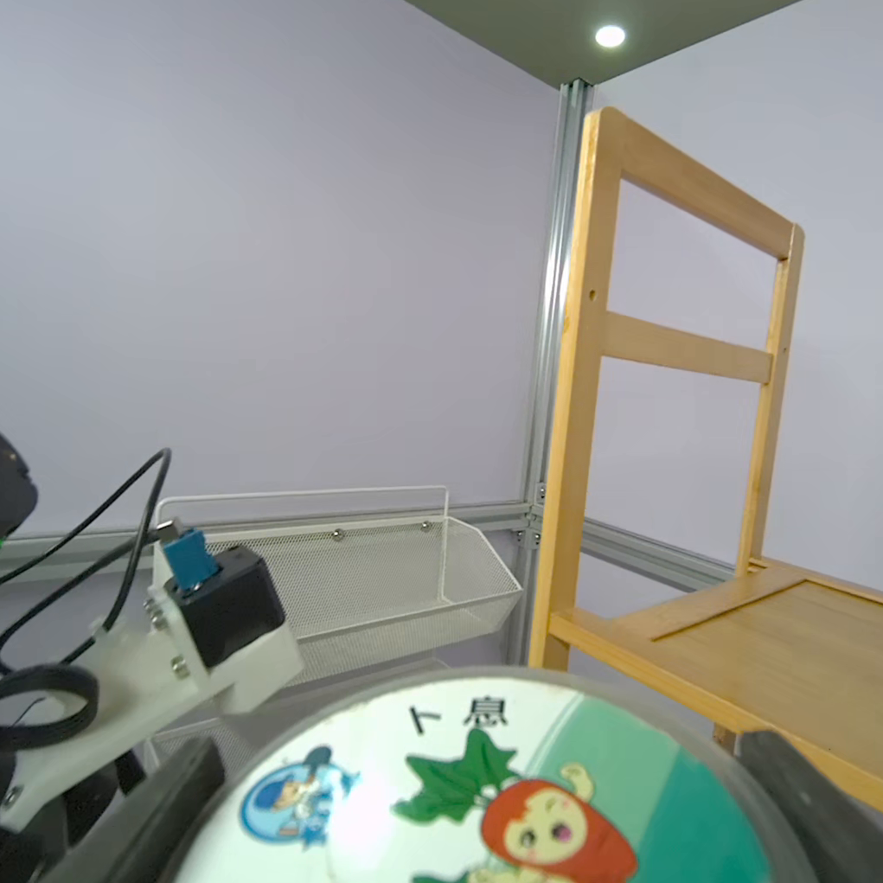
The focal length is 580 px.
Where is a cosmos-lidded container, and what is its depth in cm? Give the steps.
Pixel: (473, 820)
Endpoints: (208, 816), (781, 816)
Apparent size = 781 - 208 = 573 px
True size: about 7.8 cm
Depth = focal length * true size / apparent size = 580 * 7.8 / 573 = 7.9 cm
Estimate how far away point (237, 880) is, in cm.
7.1
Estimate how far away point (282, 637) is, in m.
0.211
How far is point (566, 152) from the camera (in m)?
0.775
